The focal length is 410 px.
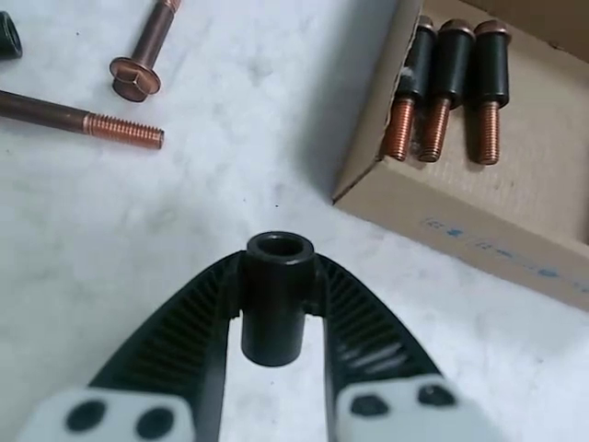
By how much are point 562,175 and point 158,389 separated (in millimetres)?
219

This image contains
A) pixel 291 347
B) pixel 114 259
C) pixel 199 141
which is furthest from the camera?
pixel 199 141

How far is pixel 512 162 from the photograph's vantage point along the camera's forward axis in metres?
0.213

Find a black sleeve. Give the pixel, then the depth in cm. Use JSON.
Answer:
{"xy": [275, 308], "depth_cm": 12.1}

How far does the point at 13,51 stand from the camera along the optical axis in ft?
0.546

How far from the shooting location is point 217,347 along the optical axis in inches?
3.84

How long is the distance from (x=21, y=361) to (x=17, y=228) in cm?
5.0

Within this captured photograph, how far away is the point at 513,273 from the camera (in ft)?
0.599

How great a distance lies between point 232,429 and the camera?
15.2 cm

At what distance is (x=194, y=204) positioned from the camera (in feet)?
0.578

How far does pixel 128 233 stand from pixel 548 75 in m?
0.237

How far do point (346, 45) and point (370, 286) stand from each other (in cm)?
12.8

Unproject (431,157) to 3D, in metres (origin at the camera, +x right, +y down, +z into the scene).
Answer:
(0.058, -0.030, 0.193)

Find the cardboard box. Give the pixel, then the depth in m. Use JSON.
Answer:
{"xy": [441, 215], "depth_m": 0.154}

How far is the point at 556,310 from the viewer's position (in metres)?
0.193

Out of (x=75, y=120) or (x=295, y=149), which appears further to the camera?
(x=295, y=149)

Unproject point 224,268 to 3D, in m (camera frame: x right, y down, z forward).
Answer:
(-0.024, 0.014, 0.124)

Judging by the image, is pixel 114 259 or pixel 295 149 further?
pixel 295 149

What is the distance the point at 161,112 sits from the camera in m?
0.187
